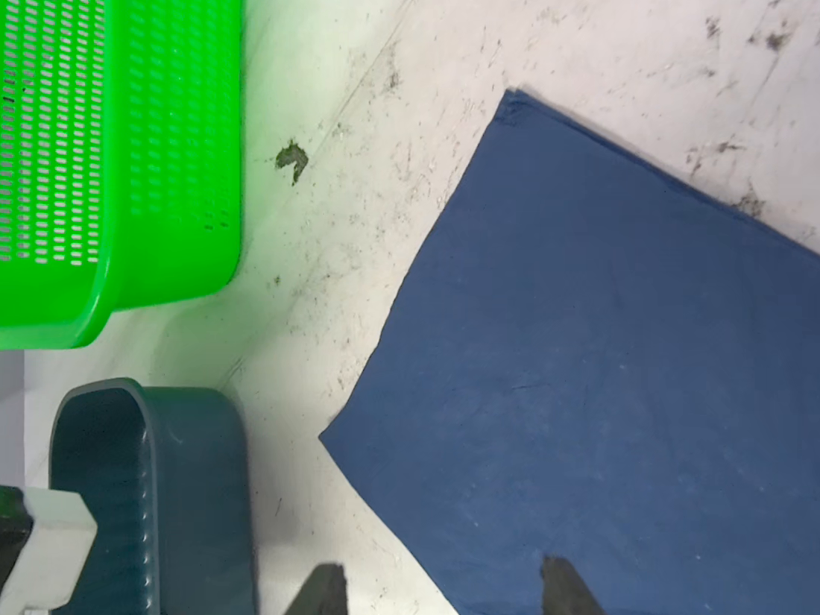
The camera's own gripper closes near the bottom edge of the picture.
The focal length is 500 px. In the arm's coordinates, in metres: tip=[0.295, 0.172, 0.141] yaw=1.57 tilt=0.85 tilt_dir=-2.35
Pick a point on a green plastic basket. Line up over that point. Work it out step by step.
Green plastic basket: pixel (139, 35)
Where the gripper would land: (630, 466)
Gap right in the picture: about -0.225 m
Gap up in the picture: about 0.201 m
Picture right, in the arm's axes = (cos(yaw), sin(yaw)) = (cos(1.57), sin(1.57)) = (0.001, 1.000)
Picture up, in the arm's axes = (-sin(yaw), cos(yaw)) = (-1.000, 0.001)
Move = gap right * picture right + gap up * picture up = -0.225 * (0.001, 1.000) + 0.201 * (-1.000, 0.001) = (-0.201, -0.225) m
Target = tip + move = (0.295, 0.172) + (-0.201, -0.225) = (0.094, -0.053) m
Distance to move = sqrt((-0.201)^2 + (-0.225)^2) = 0.302 m
Lined up before the move (within 0.02 m)? 0.302 >= 0.02, so no
